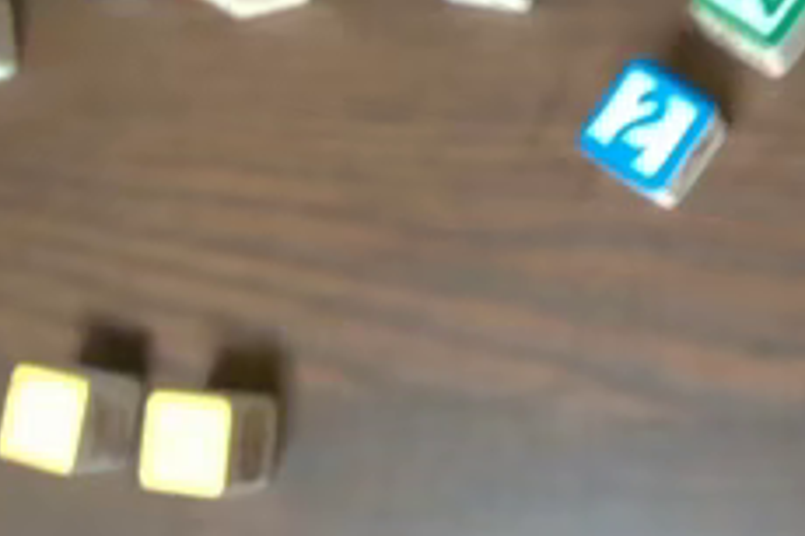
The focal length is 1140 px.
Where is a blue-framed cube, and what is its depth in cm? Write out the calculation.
Position in the image: (656, 124)
Edge pixels: (603, 98), (705, 166)
Size in pixels = √((705 - 603)² + (166 - 98)²) = 123 px
True size ≈ 3.5 cm
Depth = focal length · true size / size in pixels = 1140 · 3.5 / 123 = 32.4 cm
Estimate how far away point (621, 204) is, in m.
0.357
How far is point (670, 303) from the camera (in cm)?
35.1
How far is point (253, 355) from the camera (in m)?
0.388
